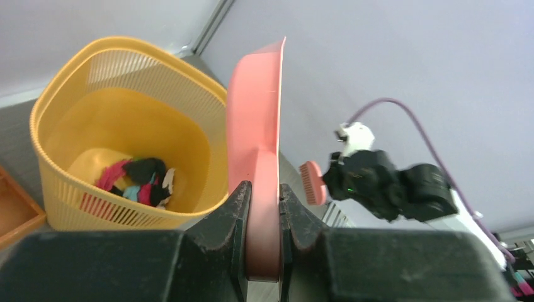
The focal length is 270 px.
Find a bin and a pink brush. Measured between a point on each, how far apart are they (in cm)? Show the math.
Bin: at (128, 105), depth: about 49.1 cm
Pink brush: at (310, 170), depth: about 68.6 cm
Offset across the image: about 38.4 cm
Depth offset = 68.6 - 49.1 = 19.5 cm
Distance = sqrt(offset across the image^2 + depth offset^2) = sqrt(38.4^2 + 19.5^2) = 43.1 cm
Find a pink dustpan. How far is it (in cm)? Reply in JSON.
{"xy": [252, 102], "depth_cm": 15.3}
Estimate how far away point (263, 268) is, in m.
0.092
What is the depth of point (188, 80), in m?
0.463
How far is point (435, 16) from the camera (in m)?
0.601
